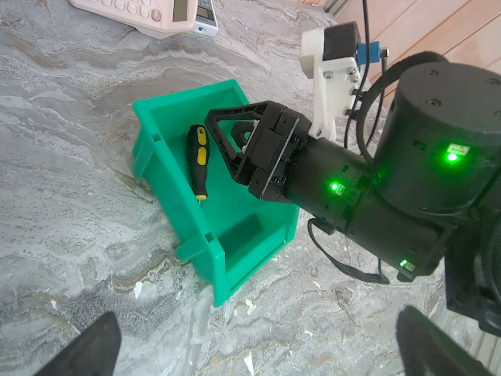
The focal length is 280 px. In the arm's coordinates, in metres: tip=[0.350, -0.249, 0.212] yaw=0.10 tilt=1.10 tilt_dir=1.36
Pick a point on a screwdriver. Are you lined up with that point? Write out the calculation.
Screwdriver: pixel (198, 151)
Spot straight below the gripper: (142, 333)
Offset right in the picture ≈ 0.017 m
Offset up in the picture ≈ 0.159 m
Picture right, in the arm's axes = (cos(yaw), sin(yaw)) = (cos(0.10), sin(0.10)) = (0.995, 0.100)
Picture up, in the arm's axes = (-sin(yaw), cos(yaw)) = (-0.100, 0.995)
Move = offset right * picture right + offset up * picture up = 0.017 * (0.995, 0.100) + 0.159 * (-0.100, 0.995) = (0.001, 0.160) m
New position = tip + move = (0.350, -0.249) + (0.001, 0.160) = (0.351, -0.089) m
Length of the move = sqrt(0.001^2 + 0.160^2) = 0.160 m
Lined up (within 0.02 m)? 0.160 >= 0.02, so no
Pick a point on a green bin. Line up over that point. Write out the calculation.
Green bin: pixel (234, 231)
Spot straight below the gripper: (142, 333)
Offset right in the picture ≈ 0.080 m
Offset up in the picture ≈ 0.095 m
Picture right, in the arm's axes = (cos(yaw), sin(yaw)) = (cos(0.10), sin(0.10)) = (0.995, 0.100)
Picture up, in the arm's axes = (-sin(yaw), cos(yaw)) = (-0.100, 0.995)
Move = offset right * picture right + offset up * picture up = 0.080 * (0.995, 0.100) + 0.095 * (-0.100, 0.995) = (0.070, 0.103) m
New position = tip + move = (0.350, -0.249) + (0.070, 0.103) = (0.420, -0.146) m
Length of the move = sqrt(0.070^2 + 0.103^2) = 0.125 m
Lined up already (within 0.02 m)? 0.125 >= 0.02, so no
